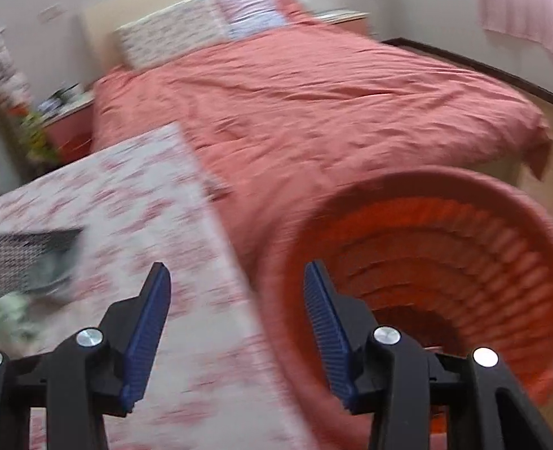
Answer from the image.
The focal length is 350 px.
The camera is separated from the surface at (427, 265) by 403 millimeters.
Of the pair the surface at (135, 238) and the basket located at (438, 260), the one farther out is the basket located at (438, 260).
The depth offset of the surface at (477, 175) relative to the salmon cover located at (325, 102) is -766 millimeters.
